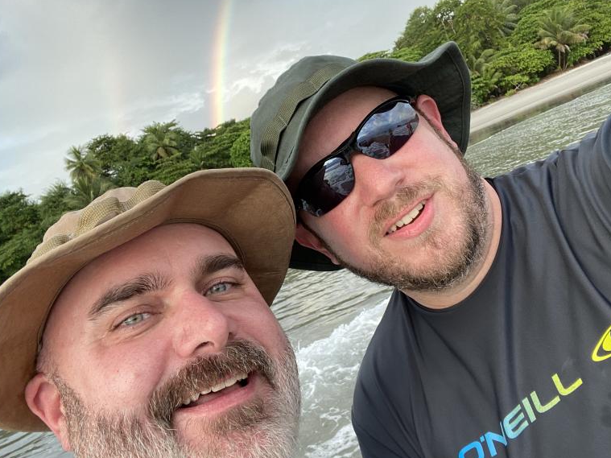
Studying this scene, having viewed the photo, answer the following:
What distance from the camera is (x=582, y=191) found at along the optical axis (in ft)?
6.09

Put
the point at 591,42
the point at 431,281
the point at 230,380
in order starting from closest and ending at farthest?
the point at 230,380 → the point at 431,281 → the point at 591,42

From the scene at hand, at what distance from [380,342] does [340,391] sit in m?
3.33

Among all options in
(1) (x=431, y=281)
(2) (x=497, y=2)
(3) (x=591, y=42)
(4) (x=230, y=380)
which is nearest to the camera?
(4) (x=230, y=380)

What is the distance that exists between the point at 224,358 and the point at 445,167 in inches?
48.5

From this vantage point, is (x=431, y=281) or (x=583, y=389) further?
(x=431, y=281)

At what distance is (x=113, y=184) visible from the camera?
46.7 metres

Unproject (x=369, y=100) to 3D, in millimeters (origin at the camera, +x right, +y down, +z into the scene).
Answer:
(303, -616, 2288)

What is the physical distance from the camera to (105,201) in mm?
1761

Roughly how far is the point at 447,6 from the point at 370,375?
205ft

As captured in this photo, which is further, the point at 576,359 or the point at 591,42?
the point at 591,42

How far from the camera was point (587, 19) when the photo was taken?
42329 millimetres

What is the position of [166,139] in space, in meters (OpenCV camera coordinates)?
(-14.02, -9.00, 48.22)

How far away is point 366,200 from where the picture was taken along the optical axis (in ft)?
6.93

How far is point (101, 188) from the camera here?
44.9 m

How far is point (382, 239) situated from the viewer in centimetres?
208

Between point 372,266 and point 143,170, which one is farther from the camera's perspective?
point 143,170

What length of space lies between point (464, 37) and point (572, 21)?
10.8 m

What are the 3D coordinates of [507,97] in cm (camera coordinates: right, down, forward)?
(1674, -1089, 3974)

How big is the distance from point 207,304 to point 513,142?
60.7 ft

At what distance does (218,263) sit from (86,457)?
31.4 inches

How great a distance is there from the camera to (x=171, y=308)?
1.73 metres

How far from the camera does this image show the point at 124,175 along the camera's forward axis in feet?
160
